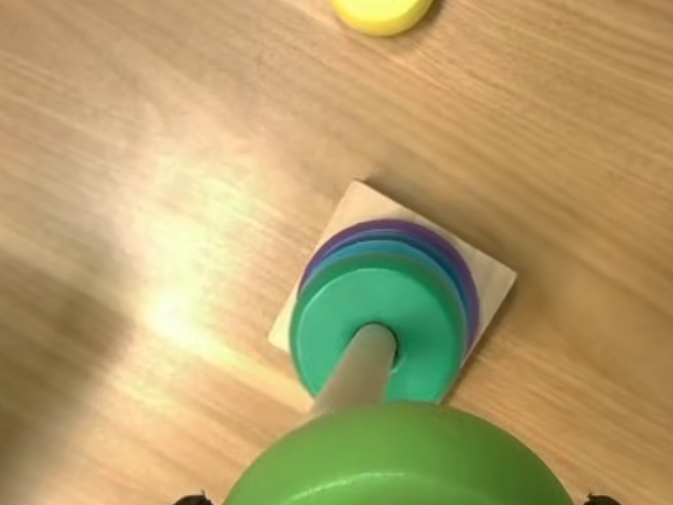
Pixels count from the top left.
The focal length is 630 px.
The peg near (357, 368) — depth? ~15.7 cm
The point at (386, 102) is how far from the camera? ~29.1 cm
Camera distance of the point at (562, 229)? ~28.3 cm
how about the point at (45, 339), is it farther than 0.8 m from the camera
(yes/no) No
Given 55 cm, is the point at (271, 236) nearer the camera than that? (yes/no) Yes
